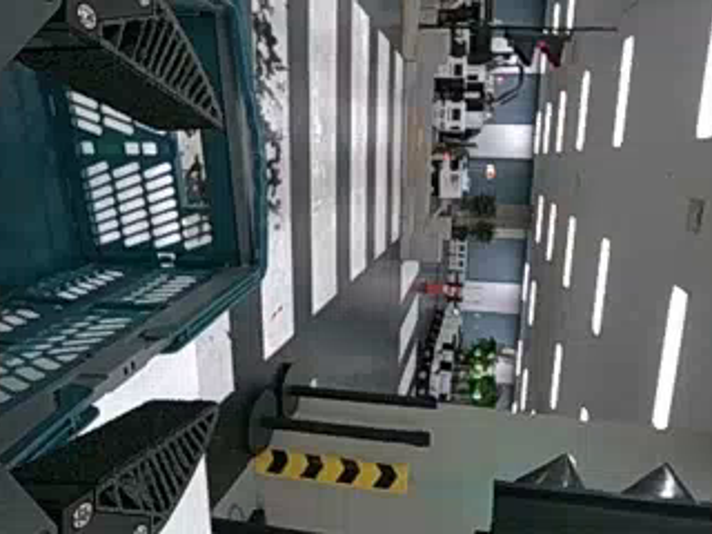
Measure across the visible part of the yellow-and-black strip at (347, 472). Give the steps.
True size ≈ 78.0 cm
Opposite edges: (256, 460), (406, 480)
Size in the image = √((406 − 256)² + (480 − 460)²) = 151 px
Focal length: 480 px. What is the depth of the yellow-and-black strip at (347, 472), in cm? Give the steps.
Distance = focal length × true size ÷ size in the image = 480 × 78.0 ÷ 151 = 247.9 cm
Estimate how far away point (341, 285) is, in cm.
384.6
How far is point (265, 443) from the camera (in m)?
2.481
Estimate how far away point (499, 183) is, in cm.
1305.9
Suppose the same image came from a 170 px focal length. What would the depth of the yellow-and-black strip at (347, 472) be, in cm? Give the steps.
Distance = focal length × true size ÷ size in the image = 170 × 78.0 ÷ 151 = 87.8 cm
